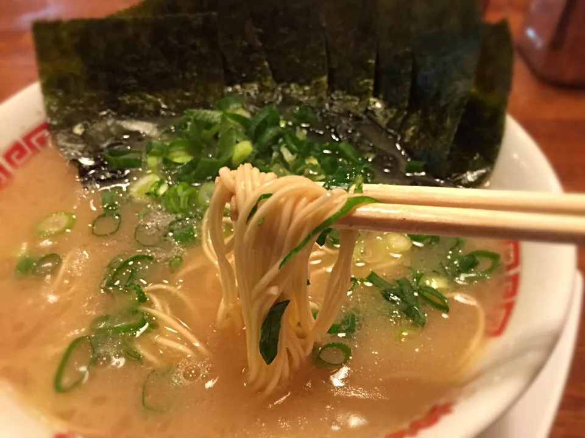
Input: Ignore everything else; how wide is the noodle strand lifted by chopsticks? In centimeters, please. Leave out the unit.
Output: 4.0
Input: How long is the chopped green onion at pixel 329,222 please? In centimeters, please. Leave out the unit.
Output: 3.2
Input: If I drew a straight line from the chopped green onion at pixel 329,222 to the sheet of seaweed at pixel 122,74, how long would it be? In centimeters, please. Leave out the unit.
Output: 20.0
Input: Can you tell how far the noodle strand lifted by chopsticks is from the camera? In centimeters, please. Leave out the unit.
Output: 24.5
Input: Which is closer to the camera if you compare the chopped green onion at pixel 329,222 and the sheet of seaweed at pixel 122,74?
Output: chopped green onion
